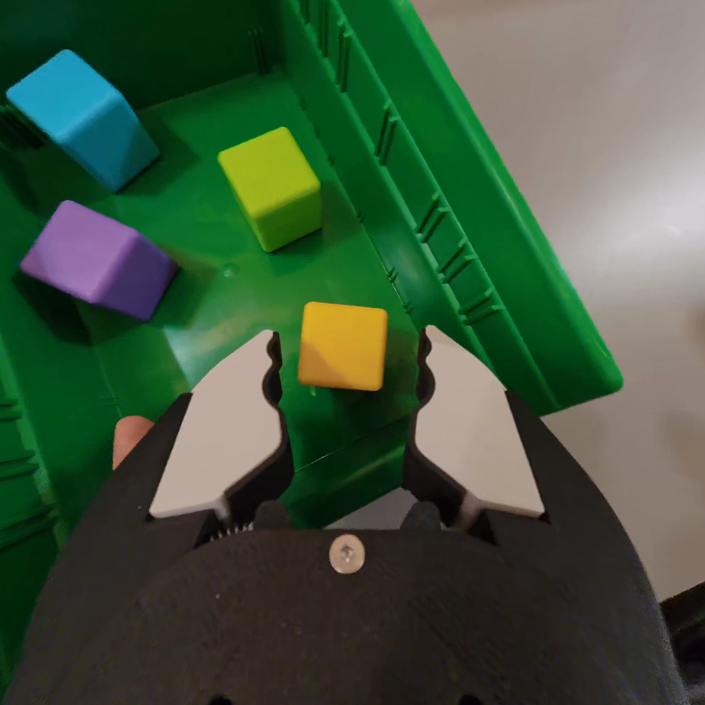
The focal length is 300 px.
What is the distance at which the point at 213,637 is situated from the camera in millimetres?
41

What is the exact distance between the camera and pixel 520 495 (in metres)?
0.063

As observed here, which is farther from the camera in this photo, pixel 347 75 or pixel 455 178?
pixel 347 75

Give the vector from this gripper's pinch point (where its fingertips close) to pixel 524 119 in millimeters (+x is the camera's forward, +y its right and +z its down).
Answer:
(79, 131, -166)

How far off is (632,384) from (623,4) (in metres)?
0.315

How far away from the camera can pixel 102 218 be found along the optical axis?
0.476 ft

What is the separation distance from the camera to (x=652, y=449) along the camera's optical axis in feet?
0.630

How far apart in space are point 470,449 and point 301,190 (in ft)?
0.483

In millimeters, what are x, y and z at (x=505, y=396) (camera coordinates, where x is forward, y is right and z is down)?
(88, 45, 13)

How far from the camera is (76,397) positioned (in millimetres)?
151

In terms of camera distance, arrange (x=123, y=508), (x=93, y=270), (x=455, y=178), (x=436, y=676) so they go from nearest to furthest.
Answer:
(x=436, y=676)
(x=123, y=508)
(x=455, y=178)
(x=93, y=270)

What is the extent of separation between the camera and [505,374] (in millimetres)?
132

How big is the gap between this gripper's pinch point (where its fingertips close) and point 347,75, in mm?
129

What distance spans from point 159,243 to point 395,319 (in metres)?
0.158

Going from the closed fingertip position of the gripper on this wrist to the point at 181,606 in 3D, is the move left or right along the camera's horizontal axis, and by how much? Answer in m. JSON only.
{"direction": "left", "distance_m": 0.024}

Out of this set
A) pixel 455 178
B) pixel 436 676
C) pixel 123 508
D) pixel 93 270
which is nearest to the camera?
pixel 436 676

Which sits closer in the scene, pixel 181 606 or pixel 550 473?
pixel 181 606

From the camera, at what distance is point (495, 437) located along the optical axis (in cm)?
7.6

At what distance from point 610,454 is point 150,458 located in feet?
0.815

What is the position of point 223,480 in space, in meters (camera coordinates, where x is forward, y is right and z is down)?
(0.065, -0.028, 0.028)

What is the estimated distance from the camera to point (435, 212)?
131 mm

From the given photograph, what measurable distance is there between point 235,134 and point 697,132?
1.149 feet

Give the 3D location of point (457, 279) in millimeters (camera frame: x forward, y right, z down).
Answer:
(137, 48, -34)

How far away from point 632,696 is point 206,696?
54 millimetres

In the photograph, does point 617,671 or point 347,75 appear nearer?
point 617,671

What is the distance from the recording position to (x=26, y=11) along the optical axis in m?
0.147

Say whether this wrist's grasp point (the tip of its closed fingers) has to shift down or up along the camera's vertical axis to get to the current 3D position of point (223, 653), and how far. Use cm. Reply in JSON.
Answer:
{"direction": "down", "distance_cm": 5.0}
